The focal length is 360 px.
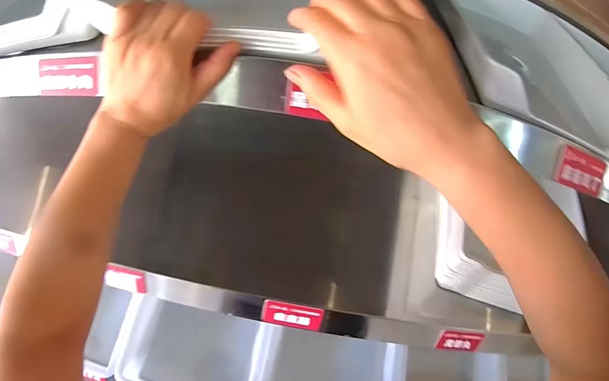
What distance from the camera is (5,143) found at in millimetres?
1975

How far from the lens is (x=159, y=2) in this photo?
0.787 feet

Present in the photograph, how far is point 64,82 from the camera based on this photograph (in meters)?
0.29

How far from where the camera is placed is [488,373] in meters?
0.70

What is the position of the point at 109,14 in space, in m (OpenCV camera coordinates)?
(-0.141, -0.142, 0.227)

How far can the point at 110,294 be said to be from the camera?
2.262 ft

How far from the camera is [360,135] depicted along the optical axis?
0.22 m

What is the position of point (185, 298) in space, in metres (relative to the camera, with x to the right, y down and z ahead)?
(-0.167, 0.155, 0.480)

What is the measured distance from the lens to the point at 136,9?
23.0cm

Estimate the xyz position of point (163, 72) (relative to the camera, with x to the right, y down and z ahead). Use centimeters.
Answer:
(-10.1, -9.0, 24.5)

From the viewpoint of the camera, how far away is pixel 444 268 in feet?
1.51

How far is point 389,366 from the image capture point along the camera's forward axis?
697 mm
